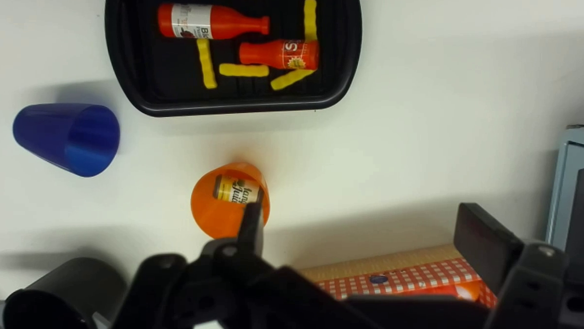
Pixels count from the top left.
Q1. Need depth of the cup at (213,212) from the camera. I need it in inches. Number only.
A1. 14.5

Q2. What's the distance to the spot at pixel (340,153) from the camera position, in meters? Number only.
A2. 0.414

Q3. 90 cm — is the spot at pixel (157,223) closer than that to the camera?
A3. yes

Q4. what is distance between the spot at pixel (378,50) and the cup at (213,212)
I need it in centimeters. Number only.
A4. 24.4

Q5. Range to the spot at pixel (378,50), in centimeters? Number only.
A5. 38.5

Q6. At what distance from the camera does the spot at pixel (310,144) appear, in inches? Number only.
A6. 16.2

